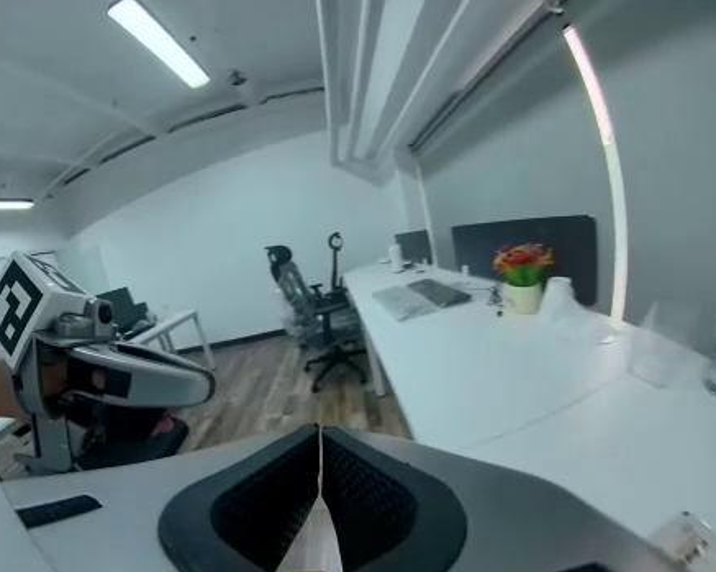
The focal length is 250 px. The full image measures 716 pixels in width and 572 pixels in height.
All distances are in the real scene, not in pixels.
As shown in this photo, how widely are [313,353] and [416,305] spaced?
181.9 cm

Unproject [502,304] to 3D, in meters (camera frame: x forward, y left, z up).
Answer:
(0.782, -0.480, -0.054)

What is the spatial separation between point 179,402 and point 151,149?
13.680 ft

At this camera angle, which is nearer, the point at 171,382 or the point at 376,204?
the point at 171,382

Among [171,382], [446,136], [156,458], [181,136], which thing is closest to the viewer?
[171,382]

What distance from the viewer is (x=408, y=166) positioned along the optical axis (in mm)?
2244

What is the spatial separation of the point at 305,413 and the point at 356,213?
2.332 m

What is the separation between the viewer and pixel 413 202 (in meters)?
2.311

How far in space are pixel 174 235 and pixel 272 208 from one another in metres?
1.421

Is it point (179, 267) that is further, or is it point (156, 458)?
point (179, 267)

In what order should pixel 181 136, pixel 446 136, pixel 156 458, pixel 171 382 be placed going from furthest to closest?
pixel 181 136 > pixel 446 136 > pixel 156 458 > pixel 171 382

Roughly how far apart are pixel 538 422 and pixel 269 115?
3678mm

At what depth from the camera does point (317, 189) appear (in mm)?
2939

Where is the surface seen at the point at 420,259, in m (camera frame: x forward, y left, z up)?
(1.807, -0.454, 0.192)

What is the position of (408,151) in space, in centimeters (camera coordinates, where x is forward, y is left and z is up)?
(221.6, -49.8, 126.2)

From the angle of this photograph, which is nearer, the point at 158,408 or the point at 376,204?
the point at 158,408

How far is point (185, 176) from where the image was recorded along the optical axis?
269.1cm

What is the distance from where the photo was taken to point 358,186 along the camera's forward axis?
2.989 metres

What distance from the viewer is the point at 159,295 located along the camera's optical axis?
112.06 inches

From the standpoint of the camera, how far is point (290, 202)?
2922 millimetres

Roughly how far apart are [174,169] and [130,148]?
0.967 m

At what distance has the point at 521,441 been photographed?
0.284m

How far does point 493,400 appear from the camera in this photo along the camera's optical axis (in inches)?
15.07
